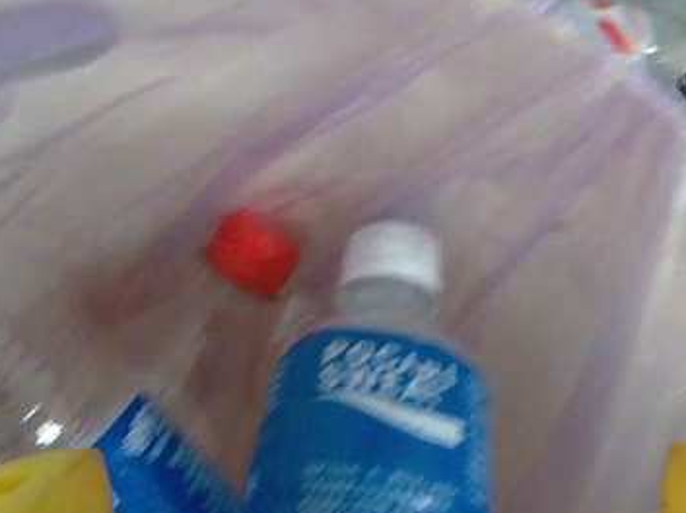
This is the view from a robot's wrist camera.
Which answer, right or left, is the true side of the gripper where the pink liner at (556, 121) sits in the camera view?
right
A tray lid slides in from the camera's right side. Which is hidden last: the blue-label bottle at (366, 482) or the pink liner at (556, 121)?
the blue-label bottle
